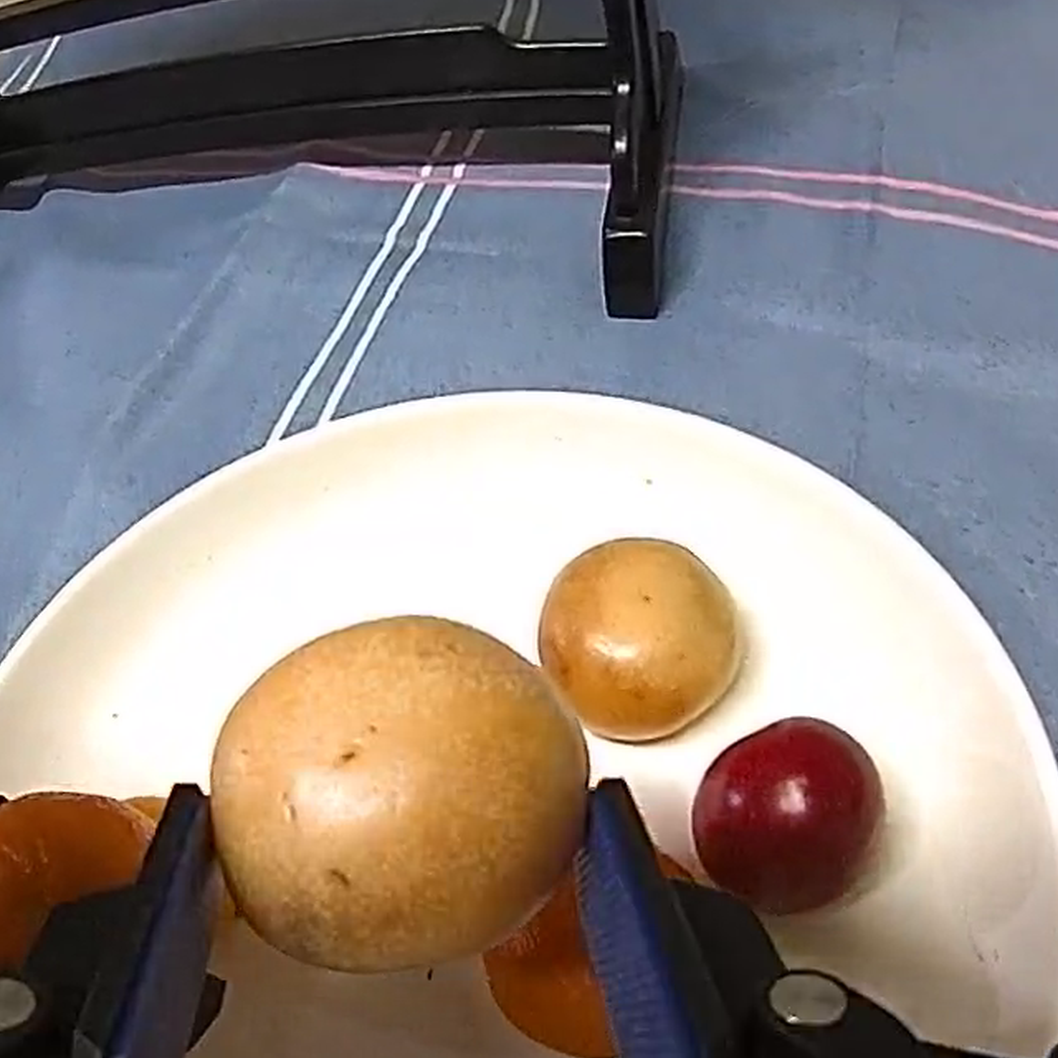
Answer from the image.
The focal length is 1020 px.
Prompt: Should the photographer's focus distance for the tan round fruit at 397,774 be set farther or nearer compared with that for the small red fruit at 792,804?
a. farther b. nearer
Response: b

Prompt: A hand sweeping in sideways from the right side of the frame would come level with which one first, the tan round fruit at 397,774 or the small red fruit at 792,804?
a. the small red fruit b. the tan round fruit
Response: a

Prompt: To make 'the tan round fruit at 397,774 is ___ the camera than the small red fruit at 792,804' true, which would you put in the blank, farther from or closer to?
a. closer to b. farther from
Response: a

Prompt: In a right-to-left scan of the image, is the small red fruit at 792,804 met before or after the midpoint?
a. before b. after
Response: a

